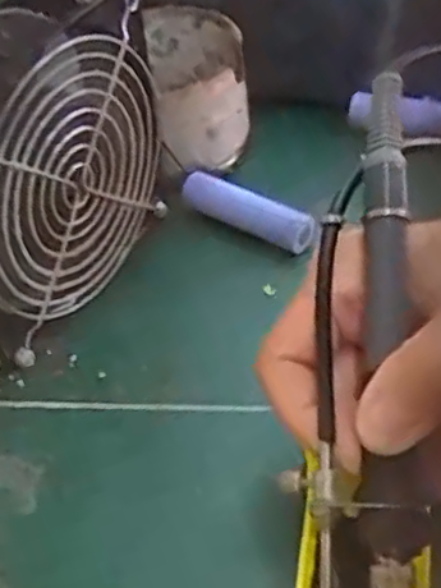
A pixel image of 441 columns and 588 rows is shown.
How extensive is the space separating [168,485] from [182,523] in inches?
0.66

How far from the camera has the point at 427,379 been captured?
0.227m

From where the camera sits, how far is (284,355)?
25.7cm

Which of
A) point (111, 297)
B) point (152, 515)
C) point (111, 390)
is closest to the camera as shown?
point (152, 515)

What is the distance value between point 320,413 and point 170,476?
0.083 metres

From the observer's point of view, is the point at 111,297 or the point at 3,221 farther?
the point at 111,297

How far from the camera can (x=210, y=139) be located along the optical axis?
0.409 m

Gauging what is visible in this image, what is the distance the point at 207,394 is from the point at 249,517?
0.059 metres

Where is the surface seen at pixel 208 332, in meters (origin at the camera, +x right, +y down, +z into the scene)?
(-0.005, 0.017, 0.355)

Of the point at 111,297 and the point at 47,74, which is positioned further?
the point at 111,297

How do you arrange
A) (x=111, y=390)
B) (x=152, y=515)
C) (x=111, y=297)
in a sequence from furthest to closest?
(x=111, y=297) > (x=111, y=390) > (x=152, y=515)

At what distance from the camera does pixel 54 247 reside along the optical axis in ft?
1.077

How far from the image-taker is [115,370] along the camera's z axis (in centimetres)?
33.9

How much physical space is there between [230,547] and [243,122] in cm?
22.3

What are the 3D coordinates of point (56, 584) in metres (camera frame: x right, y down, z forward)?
(-0.056, 0.100, 0.275)

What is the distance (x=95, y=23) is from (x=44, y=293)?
105 millimetres

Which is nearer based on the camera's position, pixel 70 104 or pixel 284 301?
pixel 70 104

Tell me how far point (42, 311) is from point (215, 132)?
13.2cm

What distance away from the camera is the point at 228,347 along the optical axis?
0.349 metres

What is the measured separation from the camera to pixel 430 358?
0.749 ft

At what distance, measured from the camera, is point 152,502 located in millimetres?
296

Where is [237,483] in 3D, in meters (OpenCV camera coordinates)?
(0.006, 0.070, 0.300)

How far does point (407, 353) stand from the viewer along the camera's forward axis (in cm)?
23.1
